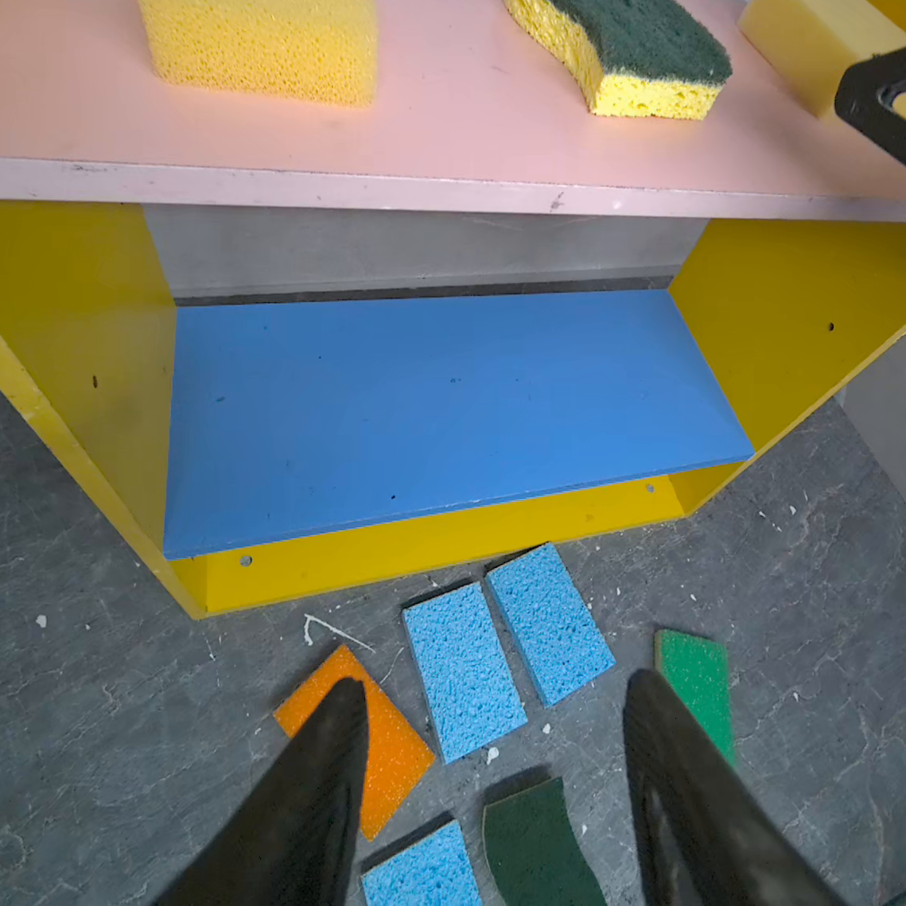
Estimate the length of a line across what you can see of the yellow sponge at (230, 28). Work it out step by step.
Physical size ≈ 6.8 cm
Endpoints: (145, 28), (376, 28)
Size in the image = 376 - 145 = 231 px
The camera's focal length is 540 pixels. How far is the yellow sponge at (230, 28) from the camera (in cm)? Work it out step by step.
Distance from the camera = focal length × physical size / size in the image = 540 × 6.8 / 231 = 15.9 cm
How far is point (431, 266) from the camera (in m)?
0.74
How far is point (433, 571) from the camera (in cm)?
52.0
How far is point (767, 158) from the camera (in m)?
0.24
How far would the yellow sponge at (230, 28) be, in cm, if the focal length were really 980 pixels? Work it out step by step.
Distance from the camera = focal length × physical size / size in the image = 980 × 6.8 / 231 = 28.8 cm
